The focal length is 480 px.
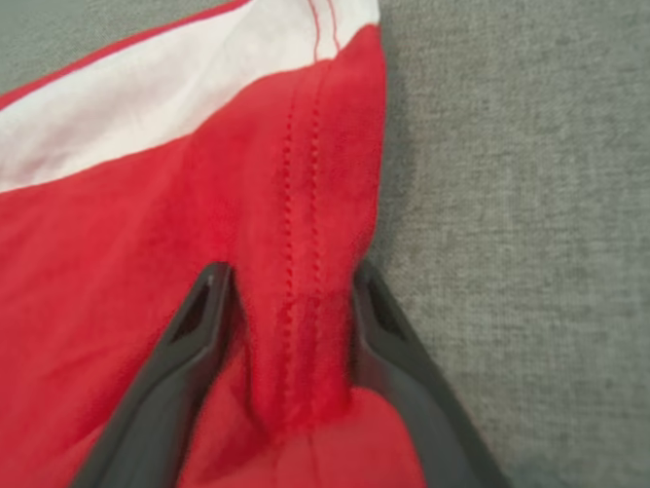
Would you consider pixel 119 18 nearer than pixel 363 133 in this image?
No

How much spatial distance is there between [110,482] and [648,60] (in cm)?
12.7

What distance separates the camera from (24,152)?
13.2 cm

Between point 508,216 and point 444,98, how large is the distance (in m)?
0.035

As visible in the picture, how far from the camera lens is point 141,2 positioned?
7.45 inches

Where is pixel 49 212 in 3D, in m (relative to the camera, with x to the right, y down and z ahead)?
(-0.076, -0.009, 0.125)

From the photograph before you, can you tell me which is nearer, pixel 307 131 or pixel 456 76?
pixel 307 131

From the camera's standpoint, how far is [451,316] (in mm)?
88

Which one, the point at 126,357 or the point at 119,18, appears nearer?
the point at 126,357

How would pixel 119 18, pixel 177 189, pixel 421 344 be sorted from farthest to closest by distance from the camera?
pixel 119 18
pixel 177 189
pixel 421 344

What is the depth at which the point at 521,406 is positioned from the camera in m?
0.079

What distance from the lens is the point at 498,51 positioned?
0.385 feet

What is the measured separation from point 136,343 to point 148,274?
1.6 centimetres

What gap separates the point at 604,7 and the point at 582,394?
9.1cm

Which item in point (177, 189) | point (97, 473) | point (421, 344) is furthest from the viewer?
point (177, 189)

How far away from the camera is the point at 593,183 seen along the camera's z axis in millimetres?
94

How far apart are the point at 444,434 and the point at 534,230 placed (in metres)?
0.042

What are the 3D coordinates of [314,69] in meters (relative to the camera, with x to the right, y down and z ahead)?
(-0.002, -0.038, 0.103)

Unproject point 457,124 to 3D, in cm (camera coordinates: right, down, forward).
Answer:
(2.9, -2.6, 11.0)

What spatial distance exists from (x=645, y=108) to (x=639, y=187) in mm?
19

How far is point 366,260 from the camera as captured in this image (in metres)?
0.096

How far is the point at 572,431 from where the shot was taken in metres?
0.076

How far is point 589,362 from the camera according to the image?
0.261ft
